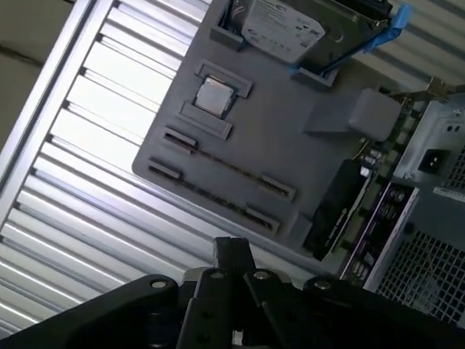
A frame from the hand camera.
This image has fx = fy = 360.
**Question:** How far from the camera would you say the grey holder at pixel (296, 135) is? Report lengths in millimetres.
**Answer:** ~371 mm

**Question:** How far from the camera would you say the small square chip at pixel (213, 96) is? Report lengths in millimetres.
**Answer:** ~362 mm

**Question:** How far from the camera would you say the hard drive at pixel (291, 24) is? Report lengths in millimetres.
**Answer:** ~275 mm

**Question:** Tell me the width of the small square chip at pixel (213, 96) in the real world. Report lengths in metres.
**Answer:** ~0.036 m

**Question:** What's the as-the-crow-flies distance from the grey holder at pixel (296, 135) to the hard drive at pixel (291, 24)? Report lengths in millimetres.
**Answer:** ~131 mm

